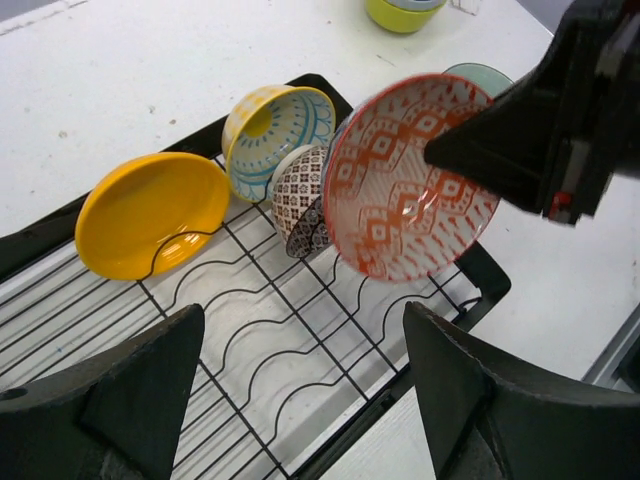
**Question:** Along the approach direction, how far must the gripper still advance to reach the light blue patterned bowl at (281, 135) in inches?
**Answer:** Something like 10.5 inches.

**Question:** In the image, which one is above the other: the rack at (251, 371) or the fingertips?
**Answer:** The fingertips appear above the rack at (251, 371) in the image.

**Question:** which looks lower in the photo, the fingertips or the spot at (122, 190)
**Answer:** In the photo, the fingertips appear lower than the spot at (122, 190).

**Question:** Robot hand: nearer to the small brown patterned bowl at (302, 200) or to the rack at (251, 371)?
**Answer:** That would be the small brown patterned bowl.

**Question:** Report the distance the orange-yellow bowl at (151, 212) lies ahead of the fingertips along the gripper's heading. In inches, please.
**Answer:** Something like 6.3 inches.

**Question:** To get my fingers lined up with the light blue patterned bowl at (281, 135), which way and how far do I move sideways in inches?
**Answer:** Should be 1.4 inches left.

